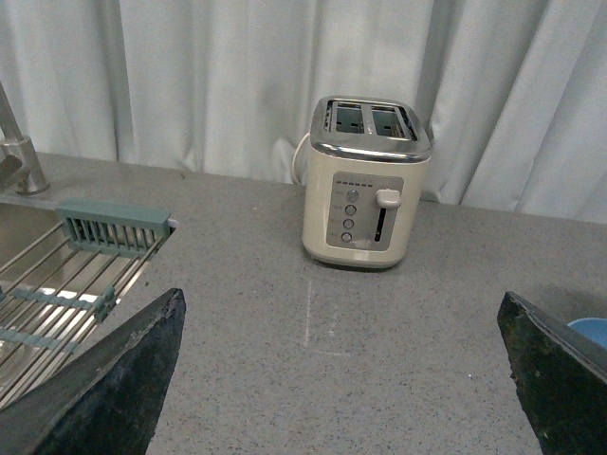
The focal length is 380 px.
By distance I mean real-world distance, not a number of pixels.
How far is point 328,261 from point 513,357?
1.432 feet

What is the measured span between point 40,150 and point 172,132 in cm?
32.3

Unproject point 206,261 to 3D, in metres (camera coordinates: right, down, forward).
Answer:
(-0.139, 0.040, 0.544)

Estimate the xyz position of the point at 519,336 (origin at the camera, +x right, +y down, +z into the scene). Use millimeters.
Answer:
(52, 25, 90)

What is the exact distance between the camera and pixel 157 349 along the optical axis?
0.273 ft

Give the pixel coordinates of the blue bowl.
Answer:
[590, 328]

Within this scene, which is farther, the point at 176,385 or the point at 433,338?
the point at 433,338

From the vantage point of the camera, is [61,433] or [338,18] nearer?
[61,433]

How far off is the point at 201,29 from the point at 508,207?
25.09 inches

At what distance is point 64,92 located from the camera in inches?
28.44

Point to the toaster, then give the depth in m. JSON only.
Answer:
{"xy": [369, 185], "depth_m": 0.451}

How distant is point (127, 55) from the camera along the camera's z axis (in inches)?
25.74

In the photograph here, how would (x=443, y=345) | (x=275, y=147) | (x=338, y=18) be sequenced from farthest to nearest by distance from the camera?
(x=275, y=147)
(x=338, y=18)
(x=443, y=345)

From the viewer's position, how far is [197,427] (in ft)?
1.126

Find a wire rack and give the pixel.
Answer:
(66,285)

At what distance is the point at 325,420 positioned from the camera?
35.6 cm

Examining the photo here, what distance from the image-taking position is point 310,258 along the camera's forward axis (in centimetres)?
56.2

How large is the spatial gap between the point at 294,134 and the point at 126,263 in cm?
37.8

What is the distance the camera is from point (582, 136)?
0.619 metres

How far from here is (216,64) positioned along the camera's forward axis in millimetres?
659
